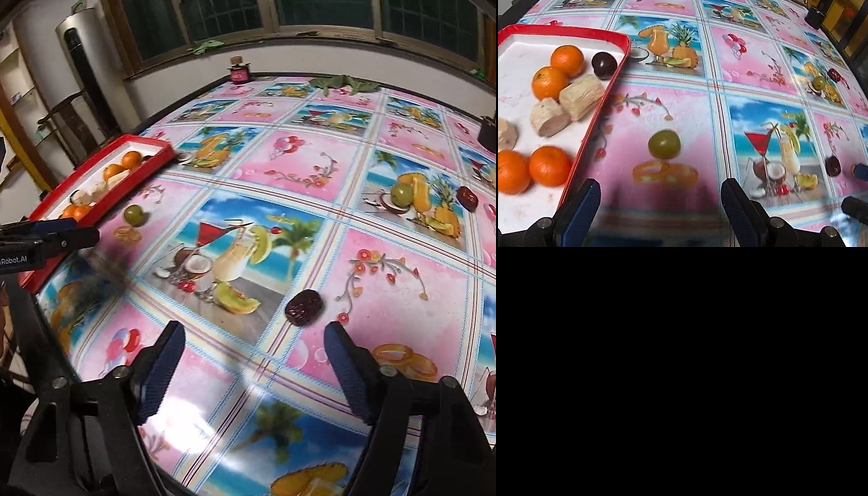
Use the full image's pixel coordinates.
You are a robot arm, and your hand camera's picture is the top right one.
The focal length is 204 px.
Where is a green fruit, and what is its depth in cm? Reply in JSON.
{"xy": [664, 144], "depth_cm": 16.1}
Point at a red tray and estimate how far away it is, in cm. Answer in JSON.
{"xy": [601, 96], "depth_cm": 17.5}
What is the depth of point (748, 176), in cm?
17.3
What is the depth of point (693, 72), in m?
0.234
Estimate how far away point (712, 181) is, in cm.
16.7
